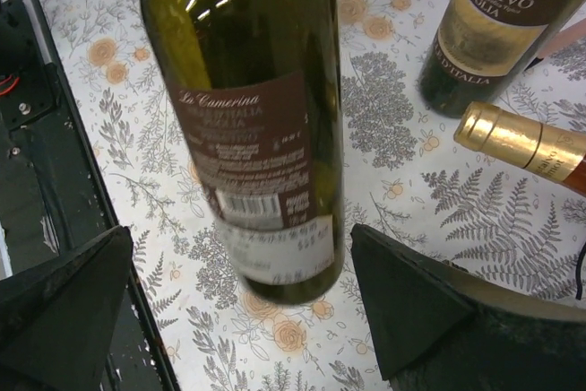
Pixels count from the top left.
Query: To move the floral cloth located at <441, 196> away from the middle of the image, do I slide it left or right?
A) left
B) right
Result: B)
Query: Which side of the floral cloth located at <441, 196> would you tap to send it away from the middle of the picture, right or left?
A) left
B) right
Result: A)
